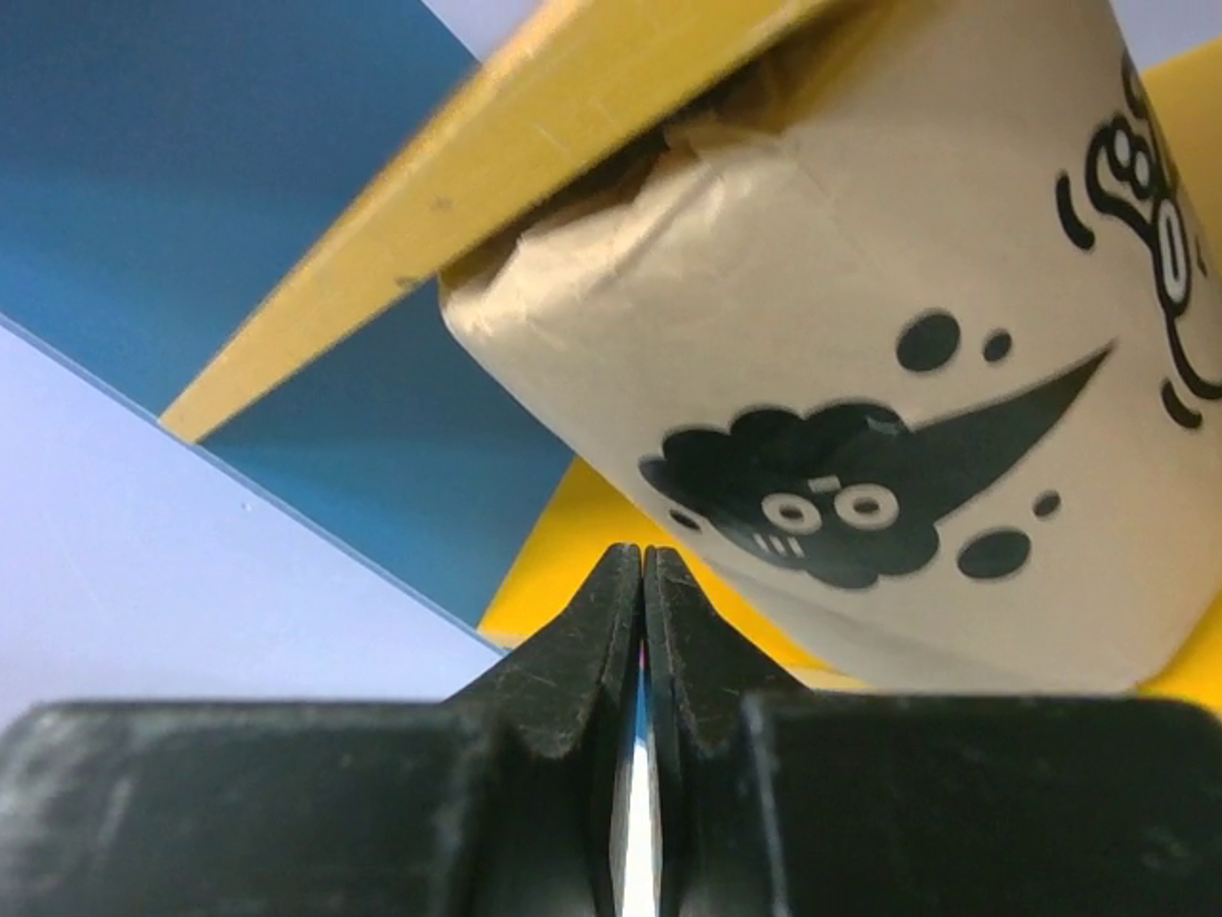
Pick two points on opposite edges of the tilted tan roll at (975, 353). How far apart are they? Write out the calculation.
True span ≈ 8.6 cm
Endpoints: (688, 548), (1190, 209)
Apparent span = √((1190 − 688)² + (548 − 209)²) = 606 px
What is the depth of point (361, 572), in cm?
44.5
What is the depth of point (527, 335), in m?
0.104
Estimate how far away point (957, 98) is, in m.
0.084
